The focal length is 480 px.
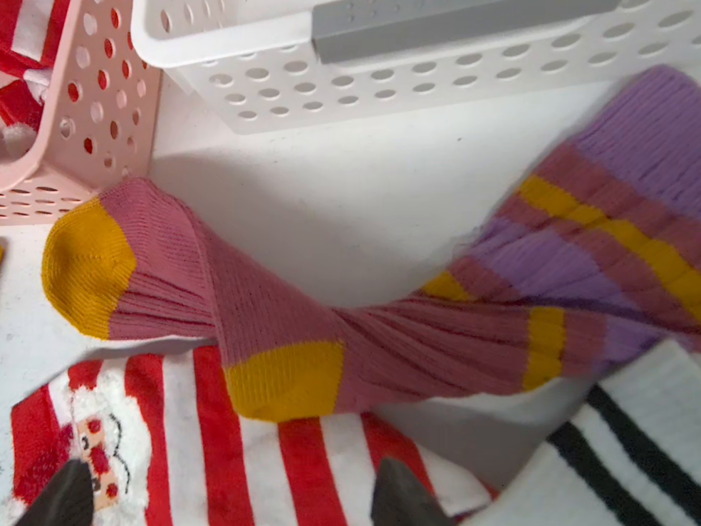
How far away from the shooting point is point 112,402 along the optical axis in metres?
0.196

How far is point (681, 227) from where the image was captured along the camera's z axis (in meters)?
0.187

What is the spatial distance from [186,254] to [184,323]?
1.40 inches

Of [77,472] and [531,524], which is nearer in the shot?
[77,472]

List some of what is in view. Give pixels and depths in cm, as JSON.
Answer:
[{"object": "Santa-patterned striped sock", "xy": [208, 439], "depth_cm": 18.5}]

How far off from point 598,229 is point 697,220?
0.029 metres

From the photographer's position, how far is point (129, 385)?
194mm

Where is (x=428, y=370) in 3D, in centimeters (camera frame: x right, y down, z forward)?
(2.3, 3.2, 17.4)

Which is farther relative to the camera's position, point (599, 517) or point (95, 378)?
point (95, 378)

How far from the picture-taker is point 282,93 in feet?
0.610

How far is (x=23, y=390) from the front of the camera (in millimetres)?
215

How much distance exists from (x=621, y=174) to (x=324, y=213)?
0.107m

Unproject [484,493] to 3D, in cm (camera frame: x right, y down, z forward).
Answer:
(3.7, 6.4, 16.8)

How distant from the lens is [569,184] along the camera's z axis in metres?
0.201

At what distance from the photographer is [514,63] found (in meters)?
0.189

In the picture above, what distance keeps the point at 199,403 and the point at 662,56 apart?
0.680 ft

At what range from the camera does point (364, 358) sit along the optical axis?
169 mm
